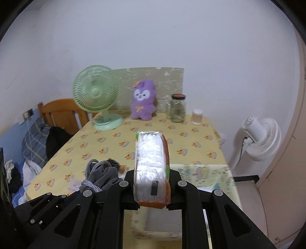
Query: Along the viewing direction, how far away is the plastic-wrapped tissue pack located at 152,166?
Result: 0.076 metres or so.
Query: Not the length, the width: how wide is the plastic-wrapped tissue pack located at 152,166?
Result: Just about 0.023 metres.
